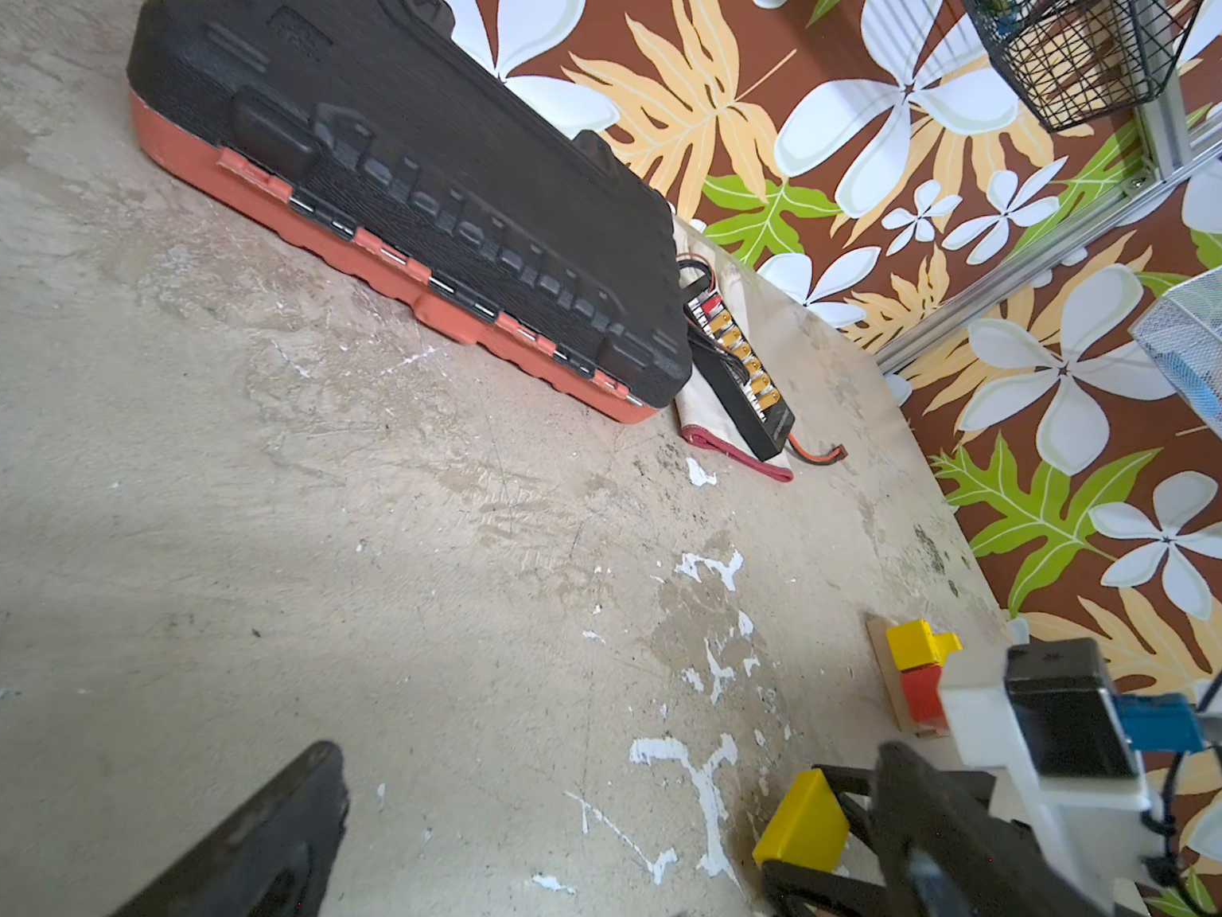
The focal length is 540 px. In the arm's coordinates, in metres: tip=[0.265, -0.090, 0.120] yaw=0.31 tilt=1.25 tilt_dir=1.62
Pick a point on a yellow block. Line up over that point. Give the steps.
Yellow block: pixel (804, 825)
Where the gripper would land: (377, 854)
Error right in the image ≈ 0.178 m
Error up in the image ≈ 0.018 m
Image right, in the arm's axes = (cos(yaw), sin(yaw)) = (cos(0.31), sin(0.31)) = (0.952, 0.305)
Image up, in the arm's axes = (-sin(yaw), cos(yaw)) = (-0.305, 0.952)
Move = error right * image right + error up * image up = 0.178 * (0.952, 0.305) + 0.018 * (-0.305, 0.952) = (0.164, 0.071) m
Target = tip + move = (0.265, -0.090) + (0.164, 0.071) = (0.429, -0.019) m
Distance to move = sqrt(0.164^2 + 0.071^2) = 0.179 m
Already lined up (within 0.02 m)? 0.179 >= 0.02, so no
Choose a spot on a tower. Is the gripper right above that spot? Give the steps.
Tower: pixel (916, 670)
Where the gripper would land: (377, 854)
Error right in the image ≈ 0.346 m
Error up in the image ≈ 0.120 m
Image right, in the arm's axes = (cos(yaw), sin(yaw)) = (cos(0.31), sin(0.31)) = (0.952, 0.305)
Image up, in the arm's axes = (-sin(yaw), cos(yaw)) = (-0.305, 0.952)
Move = error right * image right + error up * image up = 0.346 * (0.952, 0.305) + 0.120 * (-0.305, 0.952) = (0.293, 0.220) m
Target = tip + move = (0.265, -0.090) + (0.293, 0.220) = (0.558, 0.130) m
Distance to move = sqrt(0.293^2 + 0.220^2) = 0.366 m
Lined up (within 0.02 m)? 0.366 >= 0.02, so no
